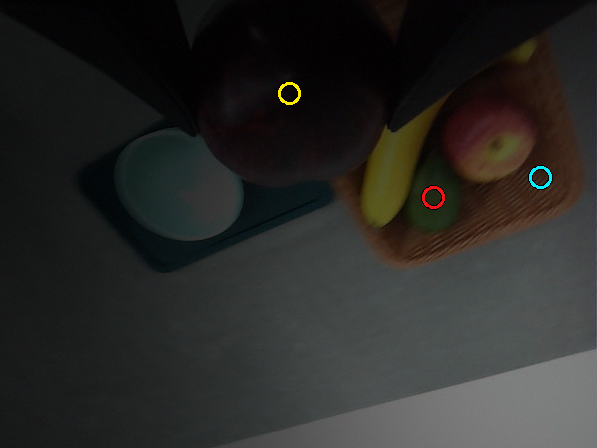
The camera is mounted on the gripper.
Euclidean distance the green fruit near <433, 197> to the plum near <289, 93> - 32.1 cm
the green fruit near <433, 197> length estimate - 6.9 cm
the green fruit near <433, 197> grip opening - 4.7 cm
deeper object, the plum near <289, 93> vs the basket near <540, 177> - the basket
